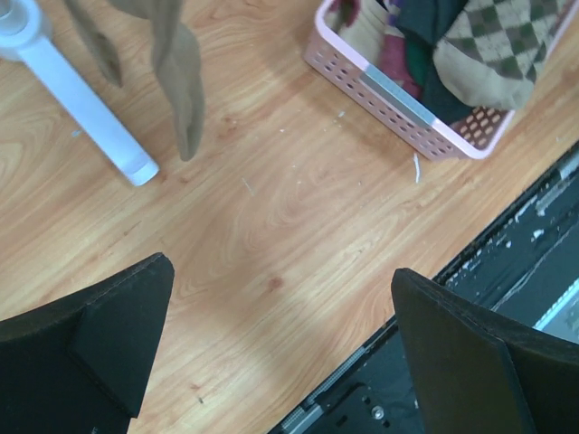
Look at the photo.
Q1. Which direction on screen, down or up, brings the brown argyle sock at (489, 53) to the pink basket at (466, 139)?
A: up
B: down
A1. B

Q2. Does pushing the gripper 10 centimetres ahead make its fingertips undershoot the brown argyle sock at (489, 53)?
A: Yes
B: No
A2. A

Q3. Does the pink basket at (466, 139) need to be pushed right or left to be horizontally centred in the photo?
A: right
B: left
A3. B

Q4. Moving 10 centimetres along the pointing direction, do the gripper's fingertips overshoot the pink basket at (466, 139)?
A: Yes
B: No
A4. B

Q5. Along the image's horizontal axis, which side of the brown argyle sock at (489, 53) do the jaws fall on?
A: right
B: left
A5. B

